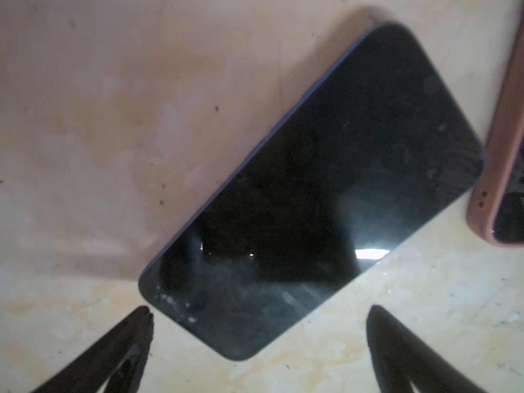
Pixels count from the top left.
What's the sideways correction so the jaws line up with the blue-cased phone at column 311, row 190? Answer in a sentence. In the left-right direction, the blue-cased phone at column 311, row 190 is displaced from the claw by 0.023 m right.
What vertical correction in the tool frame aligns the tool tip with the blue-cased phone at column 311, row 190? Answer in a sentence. In the gripper's frame, the blue-cased phone at column 311, row 190's up/down displacement from the approach line is 0.048 m up.
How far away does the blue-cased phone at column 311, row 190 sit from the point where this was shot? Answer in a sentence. From the look of it, the blue-cased phone at column 311, row 190 is 0.092 m from the camera.
